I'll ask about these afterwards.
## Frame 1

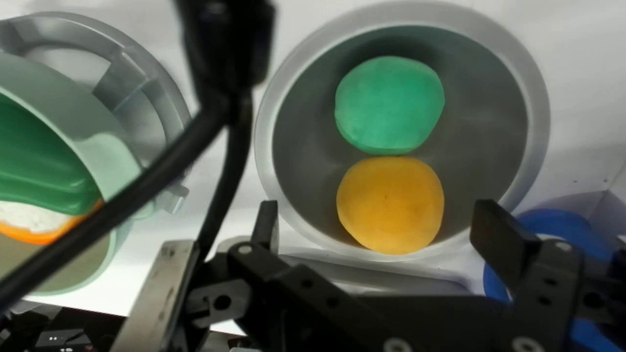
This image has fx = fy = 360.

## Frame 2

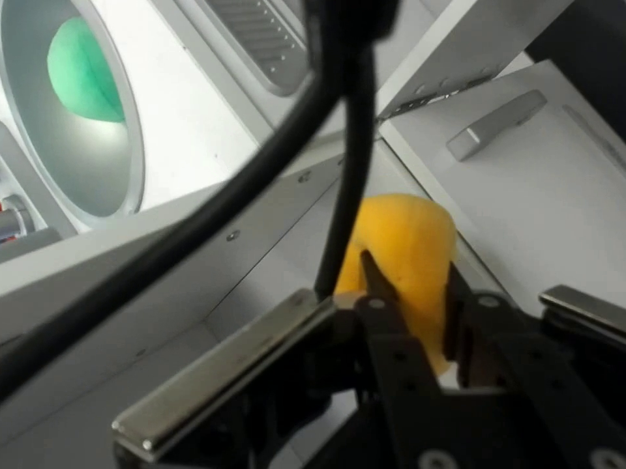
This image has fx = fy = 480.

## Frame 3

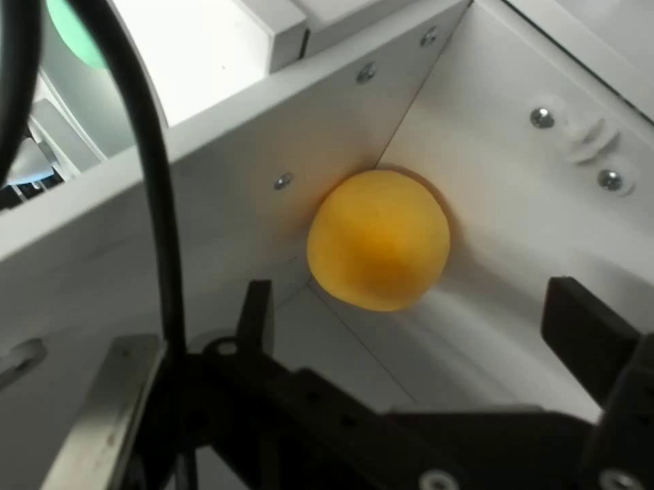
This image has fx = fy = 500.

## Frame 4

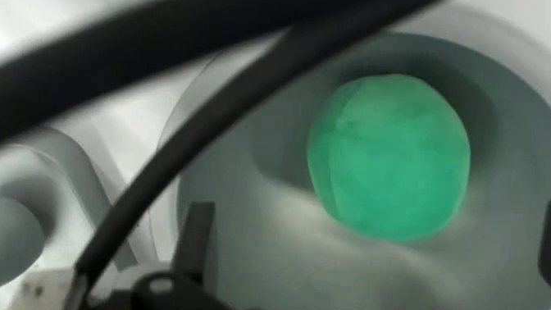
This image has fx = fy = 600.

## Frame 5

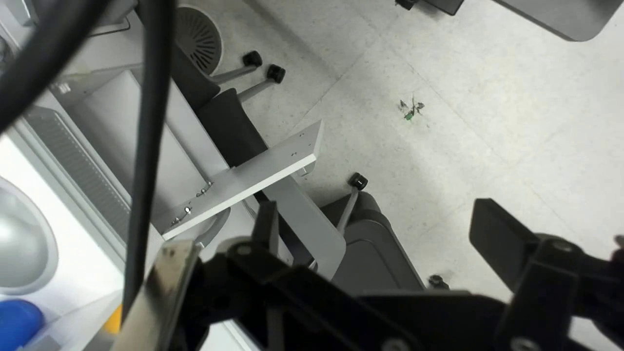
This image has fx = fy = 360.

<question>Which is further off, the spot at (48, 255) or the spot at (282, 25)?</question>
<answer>The spot at (282, 25) sits farther back.</answer>
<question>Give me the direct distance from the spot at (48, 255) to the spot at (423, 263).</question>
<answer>1.248m</answer>
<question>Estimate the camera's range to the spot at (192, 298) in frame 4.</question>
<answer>Estimated at 0.112m.</answer>
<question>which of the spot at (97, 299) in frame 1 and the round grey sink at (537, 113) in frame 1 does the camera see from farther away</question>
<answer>The spot at (97, 299) in frame 1, it's more distant.</answer>
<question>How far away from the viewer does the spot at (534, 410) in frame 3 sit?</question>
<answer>Its depth is about 0.100m.</answer>
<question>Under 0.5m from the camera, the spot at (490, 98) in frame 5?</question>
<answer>no</answer>
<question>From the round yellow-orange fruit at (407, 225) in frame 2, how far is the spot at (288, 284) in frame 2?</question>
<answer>That's roughly 0.208m.</answer>
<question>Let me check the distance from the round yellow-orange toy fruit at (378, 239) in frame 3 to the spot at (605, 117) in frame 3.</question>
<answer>My estimate is 0.097m.</answer>
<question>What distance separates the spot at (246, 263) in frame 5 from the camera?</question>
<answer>The camera is 0.109m from the spot at (246, 263) in frame 5.</answer>
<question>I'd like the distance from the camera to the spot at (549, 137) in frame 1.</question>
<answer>0.192m, roughly.</answer>
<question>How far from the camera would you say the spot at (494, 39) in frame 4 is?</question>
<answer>It's roughly 0.187m from the lens.</answer>
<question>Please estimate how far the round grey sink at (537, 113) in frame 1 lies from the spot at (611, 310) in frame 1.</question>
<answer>Approximately 0.106m.</answer>
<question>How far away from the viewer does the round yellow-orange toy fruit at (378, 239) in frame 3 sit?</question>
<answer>The camera is 0.222m from the round yellow-orange toy fruit at (378, 239) in frame 3.</answer>
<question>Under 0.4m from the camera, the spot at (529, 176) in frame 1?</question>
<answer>yes</answer>
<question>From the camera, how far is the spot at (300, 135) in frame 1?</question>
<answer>About 0.220m.</answer>
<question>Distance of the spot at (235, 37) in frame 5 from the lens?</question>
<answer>I'd estimate 1.161m.</answer>
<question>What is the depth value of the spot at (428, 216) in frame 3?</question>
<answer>Roughly 0.228m from the viewpoint.</answer>
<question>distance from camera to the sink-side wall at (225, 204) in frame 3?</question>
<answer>About 0.163m from the camera.</answer>
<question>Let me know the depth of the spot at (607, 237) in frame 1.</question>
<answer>0.189m or so.</answer>
